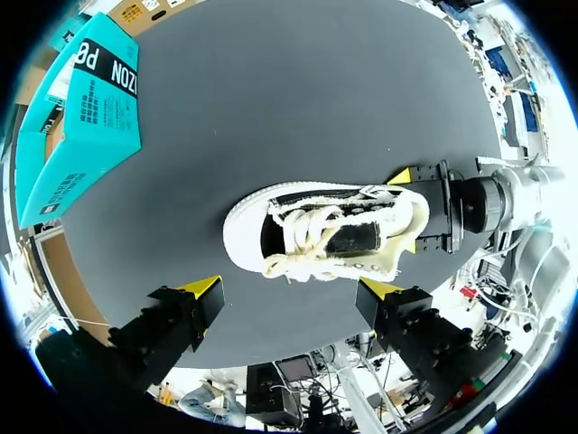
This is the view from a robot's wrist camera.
Q1. Who is nearer to the camera, the shoe at pixel column 325, row 230 or point column 309, row 180?
A1. The shoe at pixel column 325, row 230.

Q2. is point column 336, row 111 nearer to camera compared to point column 263, row 346
Answer yes or no.
A2. Yes.

Q3. What's farther from the viewpoint: point column 219, row 272 or point column 290, row 362?
A3. Point column 290, row 362.

Q4. Find the distance between point column 153, row 195 and the camera. Report lengths in cm.
A4. 21.5 centimeters.

Q5. What's the range from the camera to point column 340, row 109? Report lengths in cm.
A5. 22.2 centimeters.

Q6. What distance is there between point column 263, row 346 and the shoe at pixel column 325, row 230? Report lengths in cm.
A6. 26.3 centimeters.

Q7. Estimate the distance that separates point column 153, row 195 and point column 309, row 180. Report lengths in cm.
A7. 21.5 centimeters.

